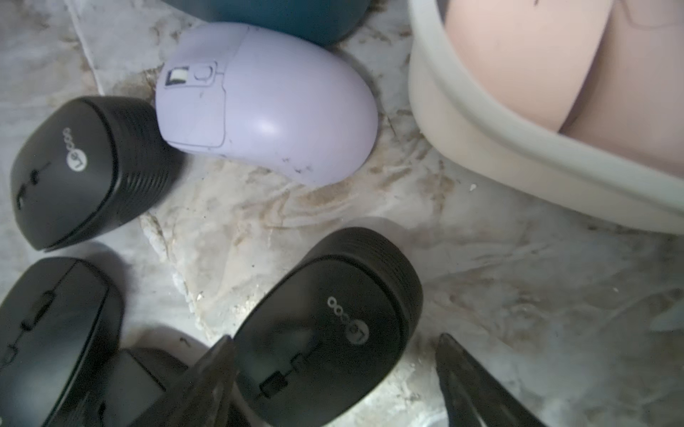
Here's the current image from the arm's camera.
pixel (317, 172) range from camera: 4.3 in.
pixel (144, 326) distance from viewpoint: 5.4 in.
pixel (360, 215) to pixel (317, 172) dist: 1.3 in.
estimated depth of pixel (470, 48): 3.6 in.
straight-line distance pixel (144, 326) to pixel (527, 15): 8.9 in.
